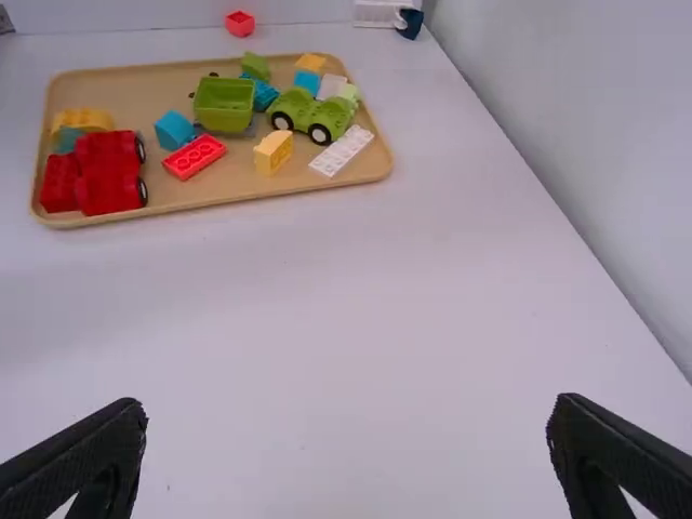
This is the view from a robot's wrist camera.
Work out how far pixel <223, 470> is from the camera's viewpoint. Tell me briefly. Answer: The depth is 29.9 centimeters.
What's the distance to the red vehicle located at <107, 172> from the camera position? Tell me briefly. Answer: It's roughly 41.1 centimeters from the lens.
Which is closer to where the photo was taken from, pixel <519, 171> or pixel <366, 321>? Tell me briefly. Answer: Should be pixel <366, 321>.
